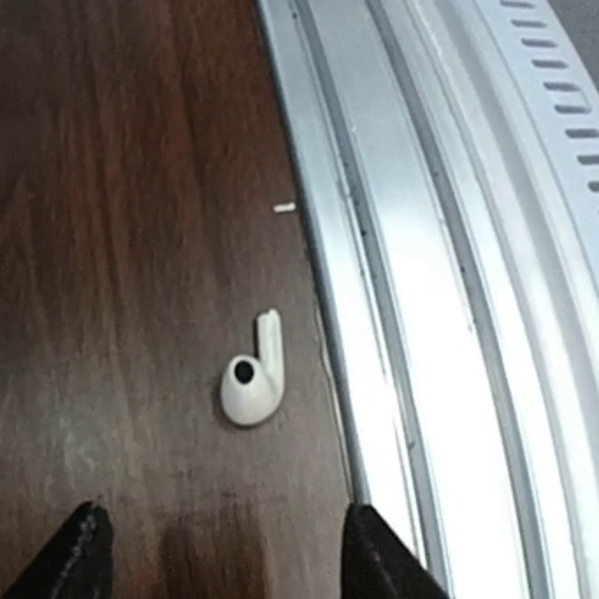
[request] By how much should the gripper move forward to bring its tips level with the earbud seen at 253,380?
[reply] 5.0 cm
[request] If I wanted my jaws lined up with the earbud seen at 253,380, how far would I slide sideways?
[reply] Right by 0.7 cm
